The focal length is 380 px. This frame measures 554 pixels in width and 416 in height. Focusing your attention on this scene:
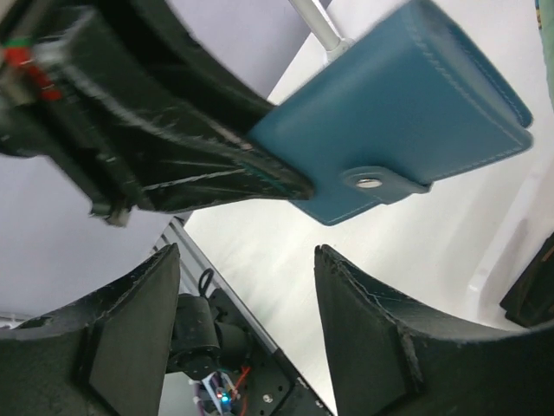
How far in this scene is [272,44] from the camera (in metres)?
0.69

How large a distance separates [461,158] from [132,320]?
127 mm

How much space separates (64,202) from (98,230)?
83 millimetres

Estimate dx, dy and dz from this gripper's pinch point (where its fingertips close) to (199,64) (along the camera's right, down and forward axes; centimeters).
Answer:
(-2.0, -7.6, 0.4)

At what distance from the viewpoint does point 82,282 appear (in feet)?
2.24

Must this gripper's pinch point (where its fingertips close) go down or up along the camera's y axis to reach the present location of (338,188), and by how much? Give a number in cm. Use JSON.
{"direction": "up", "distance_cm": 2.6}

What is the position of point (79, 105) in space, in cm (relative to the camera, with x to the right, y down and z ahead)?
(-6.2, -3.2, 11.2)

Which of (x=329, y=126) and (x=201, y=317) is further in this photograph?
(x=201, y=317)

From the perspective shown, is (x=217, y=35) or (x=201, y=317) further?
(x=217, y=35)

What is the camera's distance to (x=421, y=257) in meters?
0.42

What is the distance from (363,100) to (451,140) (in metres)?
0.04

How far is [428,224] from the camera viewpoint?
43.3 cm

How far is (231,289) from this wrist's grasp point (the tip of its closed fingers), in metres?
0.45

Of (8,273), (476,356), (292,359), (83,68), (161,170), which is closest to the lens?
(476,356)

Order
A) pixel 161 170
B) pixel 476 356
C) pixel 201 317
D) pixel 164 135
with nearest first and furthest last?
pixel 476 356, pixel 164 135, pixel 161 170, pixel 201 317

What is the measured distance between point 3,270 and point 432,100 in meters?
0.70

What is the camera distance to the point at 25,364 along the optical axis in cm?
4.6

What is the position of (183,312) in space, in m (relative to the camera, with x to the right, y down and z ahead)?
(-0.111, 0.123, 0.432)

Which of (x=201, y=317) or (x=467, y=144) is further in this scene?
(x=201, y=317)

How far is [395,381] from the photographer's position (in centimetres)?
6.7

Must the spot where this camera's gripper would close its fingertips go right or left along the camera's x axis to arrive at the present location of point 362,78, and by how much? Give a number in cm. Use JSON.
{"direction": "right", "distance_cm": 4.0}

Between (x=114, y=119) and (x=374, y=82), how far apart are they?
0.288 feet

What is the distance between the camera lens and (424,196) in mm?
445

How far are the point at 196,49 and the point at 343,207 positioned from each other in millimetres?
100

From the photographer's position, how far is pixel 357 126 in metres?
0.14

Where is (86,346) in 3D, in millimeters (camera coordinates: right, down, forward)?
(-33, 24, 61)

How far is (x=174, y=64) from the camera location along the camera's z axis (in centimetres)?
15.0
